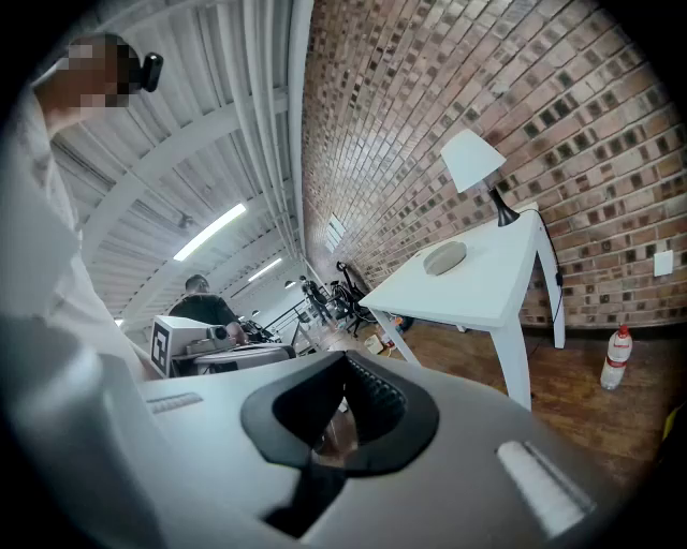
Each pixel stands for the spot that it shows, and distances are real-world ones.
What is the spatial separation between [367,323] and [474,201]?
92.83 inches

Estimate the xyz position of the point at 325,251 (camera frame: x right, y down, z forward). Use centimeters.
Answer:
(-44.1, -49.4, 338.7)

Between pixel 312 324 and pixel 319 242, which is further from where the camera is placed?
pixel 312 324

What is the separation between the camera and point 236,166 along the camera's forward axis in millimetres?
1741

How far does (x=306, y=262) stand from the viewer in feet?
14.929

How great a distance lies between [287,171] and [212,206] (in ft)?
4.402

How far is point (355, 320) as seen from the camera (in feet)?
8.994

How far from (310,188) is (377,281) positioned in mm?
1545

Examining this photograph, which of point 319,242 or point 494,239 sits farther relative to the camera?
point 319,242

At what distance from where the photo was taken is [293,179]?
2.364 metres

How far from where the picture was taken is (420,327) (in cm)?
157.7

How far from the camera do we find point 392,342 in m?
1.577

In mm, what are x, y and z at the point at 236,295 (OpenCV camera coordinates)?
(-3194, 603, 4165)

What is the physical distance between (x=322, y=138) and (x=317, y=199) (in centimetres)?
98.2

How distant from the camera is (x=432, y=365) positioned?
105.2cm

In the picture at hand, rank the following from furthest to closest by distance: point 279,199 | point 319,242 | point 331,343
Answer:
point 319,242
point 331,343
point 279,199

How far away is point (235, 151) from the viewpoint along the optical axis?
150.5 cm
